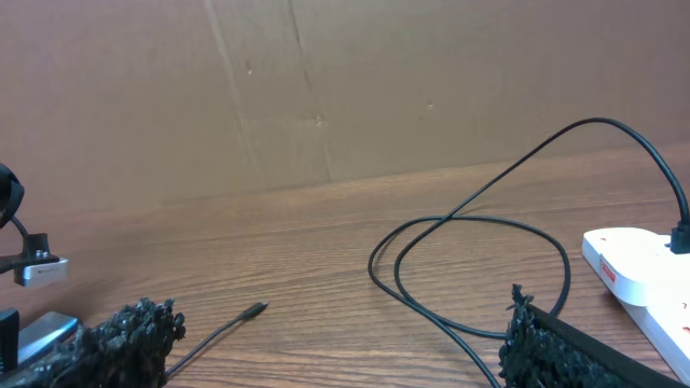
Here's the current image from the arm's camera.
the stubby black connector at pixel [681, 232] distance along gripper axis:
15.9cm
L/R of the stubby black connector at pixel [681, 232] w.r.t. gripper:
Right
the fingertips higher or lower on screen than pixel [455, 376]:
Higher
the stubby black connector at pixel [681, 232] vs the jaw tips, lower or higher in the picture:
Higher
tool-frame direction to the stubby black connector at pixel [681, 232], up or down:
Down
